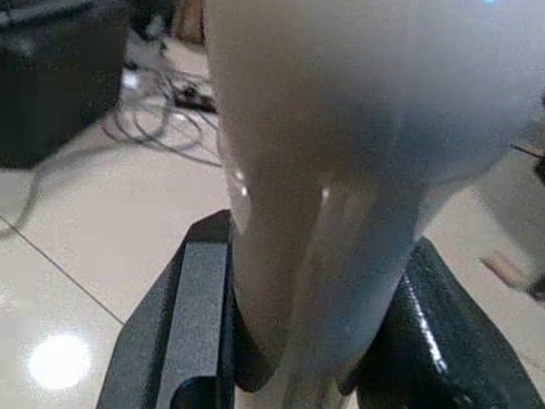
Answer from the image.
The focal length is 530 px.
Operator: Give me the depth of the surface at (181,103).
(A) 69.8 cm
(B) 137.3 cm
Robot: B
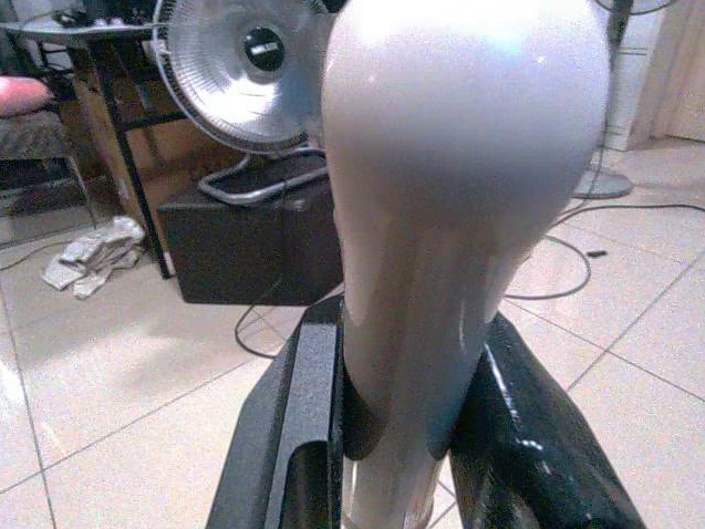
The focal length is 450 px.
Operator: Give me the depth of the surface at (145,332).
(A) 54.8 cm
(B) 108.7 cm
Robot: B
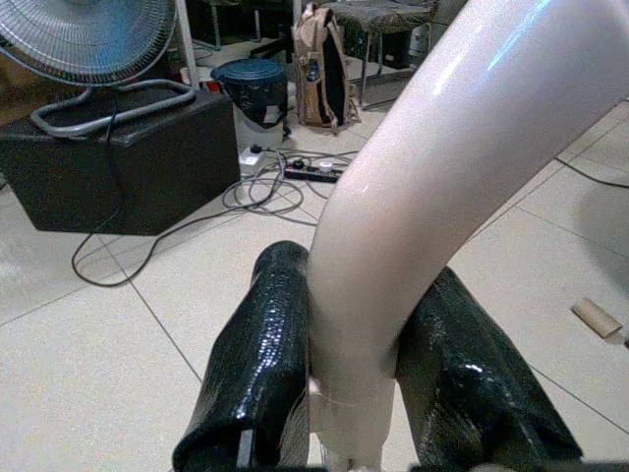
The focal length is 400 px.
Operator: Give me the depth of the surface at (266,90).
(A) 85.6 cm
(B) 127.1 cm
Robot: B
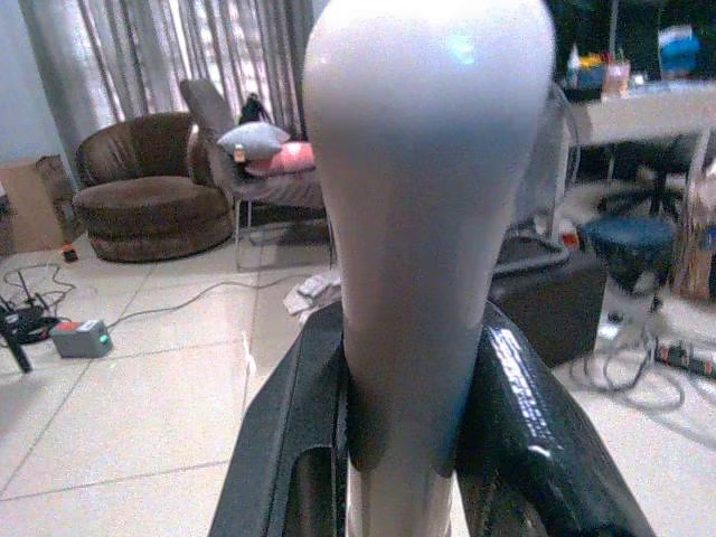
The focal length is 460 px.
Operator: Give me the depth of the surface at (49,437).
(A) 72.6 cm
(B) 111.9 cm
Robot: B
